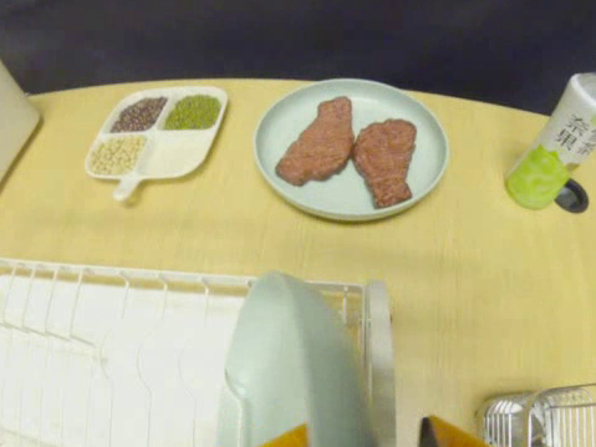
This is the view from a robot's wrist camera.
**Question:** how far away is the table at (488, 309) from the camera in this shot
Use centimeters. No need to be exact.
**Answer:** 34 centimeters

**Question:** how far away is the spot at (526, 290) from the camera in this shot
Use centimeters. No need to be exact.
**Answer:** 34 centimeters

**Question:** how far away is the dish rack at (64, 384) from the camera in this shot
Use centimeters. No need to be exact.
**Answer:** 30 centimeters

